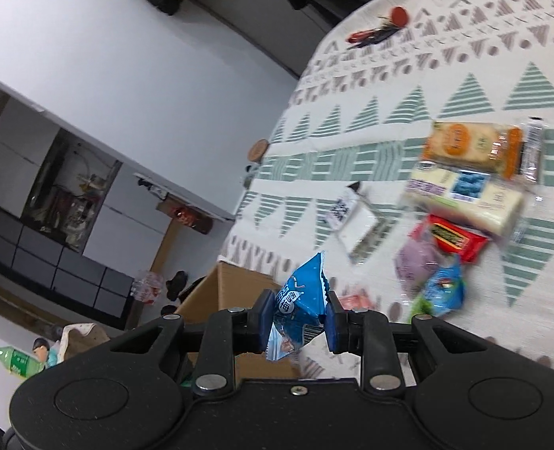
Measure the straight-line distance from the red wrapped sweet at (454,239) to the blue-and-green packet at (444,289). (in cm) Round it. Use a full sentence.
The real-world distance between the red wrapped sweet at (454,239) and the blue-and-green packet at (444,289) is approximately 5 cm.

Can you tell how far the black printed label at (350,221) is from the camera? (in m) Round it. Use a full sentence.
Along the camera's viewing axis, the black printed label at (350,221) is 0.31 m out.

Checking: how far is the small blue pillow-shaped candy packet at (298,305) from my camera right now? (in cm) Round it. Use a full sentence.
The small blue pillow-shaped candy packet at (298,305) has a depth from the camera of 13 cm.

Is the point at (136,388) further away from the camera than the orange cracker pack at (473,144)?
no

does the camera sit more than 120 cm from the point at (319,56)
no

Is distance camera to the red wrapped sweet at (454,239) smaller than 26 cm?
yes

